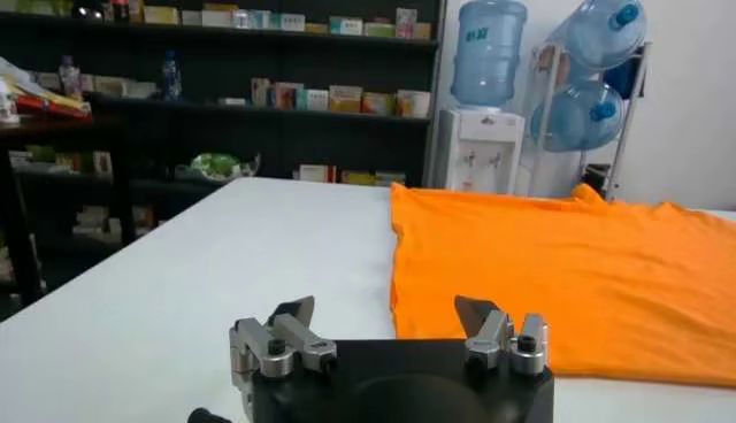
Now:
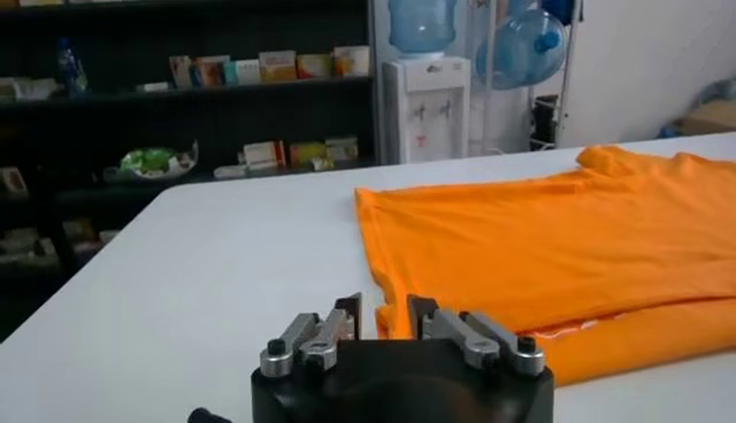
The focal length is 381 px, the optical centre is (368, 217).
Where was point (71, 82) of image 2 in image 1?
[168, 88]
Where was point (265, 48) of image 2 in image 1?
[335, 82]
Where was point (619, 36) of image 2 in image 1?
[682, 117]
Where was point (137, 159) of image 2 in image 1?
[206, 161]
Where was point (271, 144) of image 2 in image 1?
[325, 167]
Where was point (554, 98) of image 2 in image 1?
[606, 167]
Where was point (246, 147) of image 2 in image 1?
[302, 167]
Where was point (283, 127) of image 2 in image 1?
[339, 154]
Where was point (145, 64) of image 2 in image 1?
[231, 82]
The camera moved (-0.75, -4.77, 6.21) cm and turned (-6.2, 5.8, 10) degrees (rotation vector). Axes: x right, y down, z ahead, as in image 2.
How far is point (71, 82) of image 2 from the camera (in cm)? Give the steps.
Match in image 1: (168, 88)
Lens distortion: small
Corrected for the turn = (168, 88) rotated by (6.2, -5.8, -10) degrees = (80, 75)
Disparity in x = 80 - 71 = 9 px, too small to triangulate
Estimated depth ~ 144.2 cm
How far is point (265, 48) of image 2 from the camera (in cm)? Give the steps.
Match in image 1: (335, 82)
Lens distortion: small
Corrected for the turn = (335, 82) rotated by (6.2, -5.8, -10) degrees = (265, 43)
Disparity in y = 43 - 48 = -5 px, too small to triangulate
Estimated depth ~ 163.0 cm
